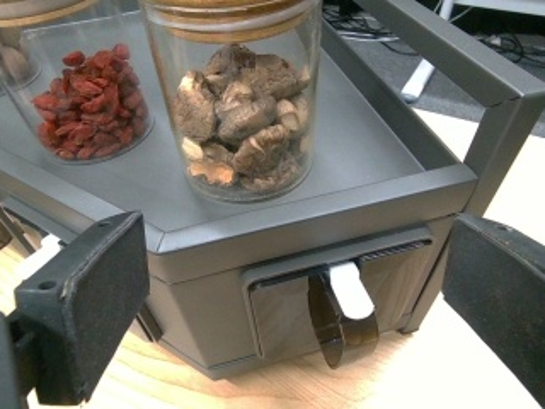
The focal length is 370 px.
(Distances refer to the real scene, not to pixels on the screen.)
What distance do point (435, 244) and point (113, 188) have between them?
0.154 m

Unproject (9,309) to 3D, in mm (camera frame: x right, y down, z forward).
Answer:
(-205, 82, 280)

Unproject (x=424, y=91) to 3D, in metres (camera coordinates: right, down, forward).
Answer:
(0.643, -0.479, 1.575)

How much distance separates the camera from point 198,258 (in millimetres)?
132

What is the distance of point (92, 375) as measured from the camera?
0.227 ft

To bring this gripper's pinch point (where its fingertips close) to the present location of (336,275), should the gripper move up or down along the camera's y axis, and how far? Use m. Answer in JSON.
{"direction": "down", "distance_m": 0.021}

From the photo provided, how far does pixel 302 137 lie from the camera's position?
6.06 inches

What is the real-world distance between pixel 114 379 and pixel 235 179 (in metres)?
0.177

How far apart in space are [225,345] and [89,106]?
5.32 inches

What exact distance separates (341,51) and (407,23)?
3.03 inches

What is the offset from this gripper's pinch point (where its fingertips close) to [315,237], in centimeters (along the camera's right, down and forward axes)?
(1.1, 0.4, 3.0)

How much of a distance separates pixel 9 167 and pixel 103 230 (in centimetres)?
11.3

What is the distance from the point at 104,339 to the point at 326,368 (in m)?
0.196

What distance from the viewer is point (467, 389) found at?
0.229 metres

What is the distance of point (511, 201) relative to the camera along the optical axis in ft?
1.067

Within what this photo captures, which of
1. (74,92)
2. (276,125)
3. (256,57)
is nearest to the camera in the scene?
(256,57)

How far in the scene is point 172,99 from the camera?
13.8 cm

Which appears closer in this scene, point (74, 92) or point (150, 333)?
point (74, 92)

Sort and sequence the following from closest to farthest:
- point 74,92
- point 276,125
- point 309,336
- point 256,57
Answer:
point 256,57, point 276,125, point 74,92, point 309,336

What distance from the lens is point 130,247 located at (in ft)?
0.283

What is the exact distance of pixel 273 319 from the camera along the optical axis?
6.62 inches

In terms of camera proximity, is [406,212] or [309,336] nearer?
[406,212]

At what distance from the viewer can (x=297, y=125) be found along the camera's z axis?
0.147 m

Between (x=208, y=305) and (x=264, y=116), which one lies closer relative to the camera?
(x=264, y=116)

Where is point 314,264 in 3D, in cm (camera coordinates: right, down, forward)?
(1.7, 2.4, 14.9)

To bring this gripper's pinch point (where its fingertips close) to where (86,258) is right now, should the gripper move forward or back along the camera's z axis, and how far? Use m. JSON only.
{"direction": "back", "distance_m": 0.042}

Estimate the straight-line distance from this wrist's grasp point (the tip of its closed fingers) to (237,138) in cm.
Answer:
4.8
